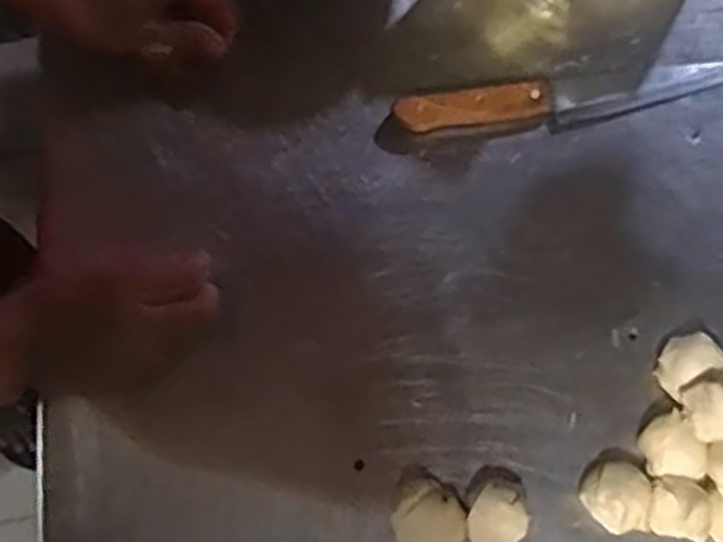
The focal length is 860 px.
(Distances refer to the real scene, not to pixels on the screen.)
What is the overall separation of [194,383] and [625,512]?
31.2cm

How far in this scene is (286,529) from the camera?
628mm

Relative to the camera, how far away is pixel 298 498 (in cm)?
63.2

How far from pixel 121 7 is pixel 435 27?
0.819 feet

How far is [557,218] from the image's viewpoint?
0.669m

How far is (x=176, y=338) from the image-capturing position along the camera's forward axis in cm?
63.6

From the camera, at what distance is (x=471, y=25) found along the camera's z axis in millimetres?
709

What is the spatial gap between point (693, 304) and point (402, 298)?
0.222 meters

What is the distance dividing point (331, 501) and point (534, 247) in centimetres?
23.8

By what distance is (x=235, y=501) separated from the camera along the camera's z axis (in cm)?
63.4

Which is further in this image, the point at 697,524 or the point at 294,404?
the point at 294,404

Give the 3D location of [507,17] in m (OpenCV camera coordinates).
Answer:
(0.125, -0.218, 0.713)

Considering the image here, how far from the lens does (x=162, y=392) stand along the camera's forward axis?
0.640m

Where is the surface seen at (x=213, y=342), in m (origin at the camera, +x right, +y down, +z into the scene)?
(-0.106, 0.049, 0.645)

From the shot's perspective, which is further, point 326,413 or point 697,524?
point 326,413

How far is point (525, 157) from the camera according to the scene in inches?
26.82

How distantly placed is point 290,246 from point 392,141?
4.65 inches

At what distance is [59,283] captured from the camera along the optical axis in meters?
0.612

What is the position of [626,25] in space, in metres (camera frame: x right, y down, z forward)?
(0.228, -0.210, 0.706)

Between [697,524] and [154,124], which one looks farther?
[154,124]

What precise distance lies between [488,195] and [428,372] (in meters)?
0.146
